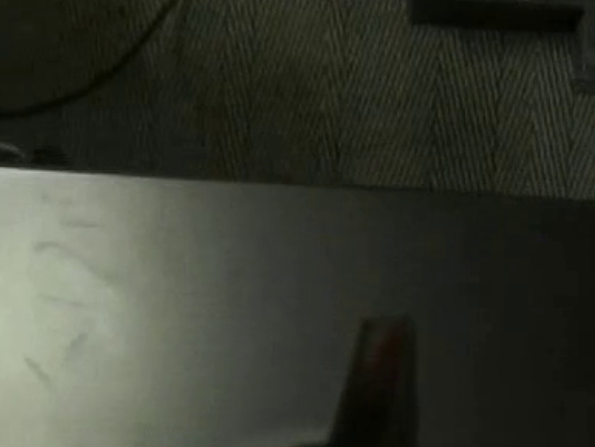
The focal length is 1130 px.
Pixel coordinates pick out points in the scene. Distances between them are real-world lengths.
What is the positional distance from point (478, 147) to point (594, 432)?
816 mm

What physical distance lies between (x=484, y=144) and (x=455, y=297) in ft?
2.607

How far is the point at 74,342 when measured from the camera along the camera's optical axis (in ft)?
2.299

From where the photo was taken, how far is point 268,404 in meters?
0.674

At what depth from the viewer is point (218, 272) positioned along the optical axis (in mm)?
675

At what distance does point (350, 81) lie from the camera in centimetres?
145.2

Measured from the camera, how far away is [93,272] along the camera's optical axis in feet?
2.279

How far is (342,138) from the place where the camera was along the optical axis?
1.461 metres

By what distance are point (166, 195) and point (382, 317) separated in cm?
14.4

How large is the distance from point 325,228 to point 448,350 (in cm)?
9.9

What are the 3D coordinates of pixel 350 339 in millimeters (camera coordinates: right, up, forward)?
(31, -67, 658)

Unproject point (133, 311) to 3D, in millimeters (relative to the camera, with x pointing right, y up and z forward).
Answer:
(-92, -51, 690)

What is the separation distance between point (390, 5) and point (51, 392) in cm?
85.4

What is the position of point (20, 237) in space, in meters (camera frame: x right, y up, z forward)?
(-0.157, -0.008, 0.704)

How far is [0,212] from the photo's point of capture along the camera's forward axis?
70.5 cm

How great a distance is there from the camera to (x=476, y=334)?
638 millimetres

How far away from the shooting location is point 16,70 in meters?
1.579

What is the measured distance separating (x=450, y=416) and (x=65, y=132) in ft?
3.357
